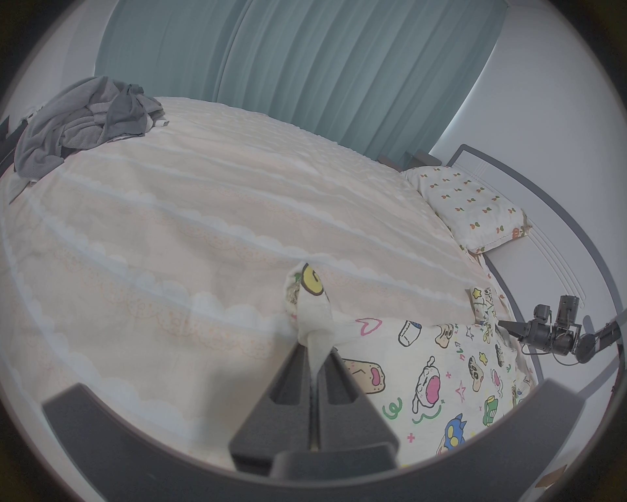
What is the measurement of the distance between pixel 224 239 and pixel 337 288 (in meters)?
0.112

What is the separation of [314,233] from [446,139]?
5.040 feet

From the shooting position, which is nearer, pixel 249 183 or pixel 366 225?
pixel 249 183

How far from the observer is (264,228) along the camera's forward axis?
170 millimetres

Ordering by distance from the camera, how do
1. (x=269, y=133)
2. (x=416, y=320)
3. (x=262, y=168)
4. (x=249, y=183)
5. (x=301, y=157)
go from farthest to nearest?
(x=269, y=133) → (x=301, y=157) → (x=262, y=168) → (x=249, y=183) → (x=416, y=320)

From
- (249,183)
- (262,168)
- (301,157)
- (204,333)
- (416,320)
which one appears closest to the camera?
(204,333)

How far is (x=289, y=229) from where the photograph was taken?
0.184 metres

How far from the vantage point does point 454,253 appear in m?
0.401

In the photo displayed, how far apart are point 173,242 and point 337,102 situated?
4.290 ft

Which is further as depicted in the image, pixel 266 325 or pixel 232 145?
pixel 232 145

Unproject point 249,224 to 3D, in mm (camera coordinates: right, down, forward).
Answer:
(-64, -28, 167)

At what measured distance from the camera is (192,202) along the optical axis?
0.510ft

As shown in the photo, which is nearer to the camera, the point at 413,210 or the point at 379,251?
the point at 379,251

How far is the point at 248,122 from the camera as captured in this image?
0.514m

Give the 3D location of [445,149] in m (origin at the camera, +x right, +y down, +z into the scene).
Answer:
(1.009, -0.764, 0.946)

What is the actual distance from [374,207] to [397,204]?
0.145 meters

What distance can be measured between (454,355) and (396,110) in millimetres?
1483

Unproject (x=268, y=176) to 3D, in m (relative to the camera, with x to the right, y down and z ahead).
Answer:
(-0.070, -0.119, 0.252)

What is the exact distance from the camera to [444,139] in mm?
964

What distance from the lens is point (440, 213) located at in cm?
61.4

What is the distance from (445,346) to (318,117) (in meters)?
1.339

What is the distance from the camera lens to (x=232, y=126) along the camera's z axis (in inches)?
15.94

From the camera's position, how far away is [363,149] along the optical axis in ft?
3.801
